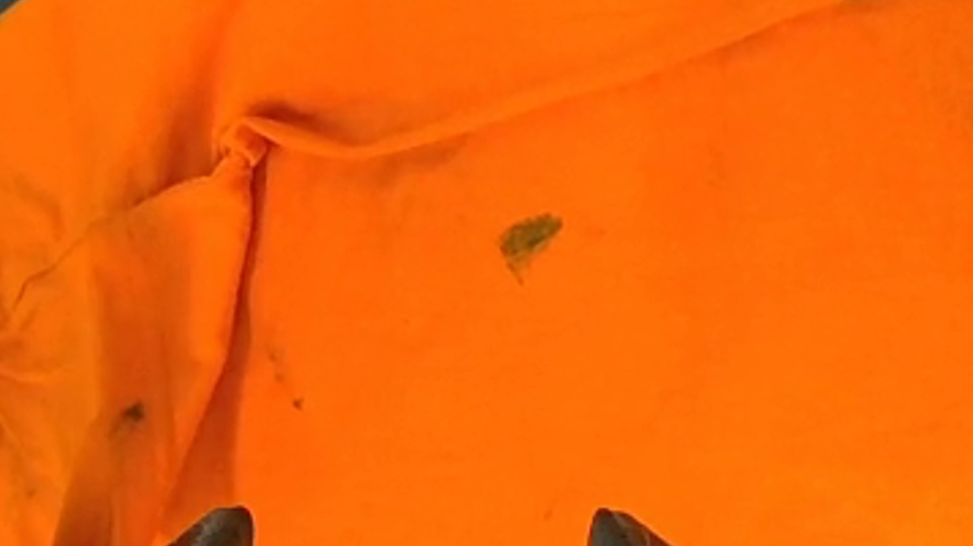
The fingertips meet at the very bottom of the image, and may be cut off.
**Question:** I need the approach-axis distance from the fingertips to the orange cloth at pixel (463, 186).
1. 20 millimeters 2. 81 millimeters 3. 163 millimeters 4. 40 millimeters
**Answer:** 3

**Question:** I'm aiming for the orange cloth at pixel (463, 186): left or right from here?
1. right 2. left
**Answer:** 1

